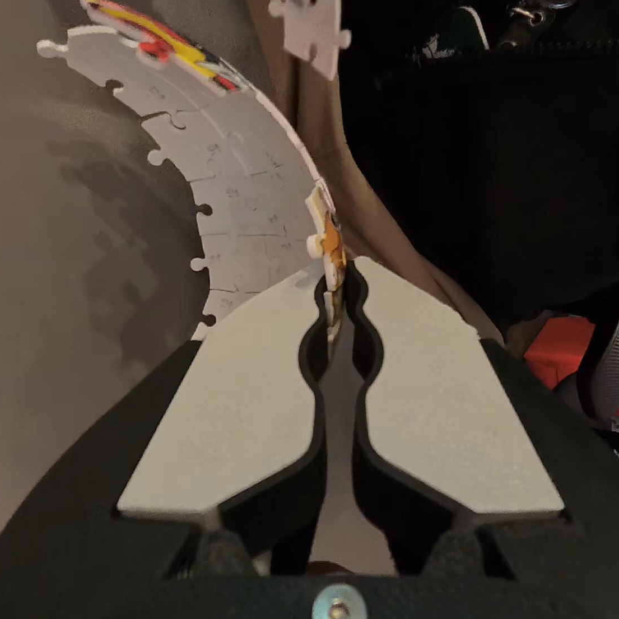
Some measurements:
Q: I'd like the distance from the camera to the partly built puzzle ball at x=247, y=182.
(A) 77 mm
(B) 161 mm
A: (B) 161 mm
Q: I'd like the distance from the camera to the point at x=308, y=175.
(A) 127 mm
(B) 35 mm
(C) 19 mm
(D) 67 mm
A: (A) 127 mm
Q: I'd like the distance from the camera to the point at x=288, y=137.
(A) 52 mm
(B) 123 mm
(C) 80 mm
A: (B) 123 mm
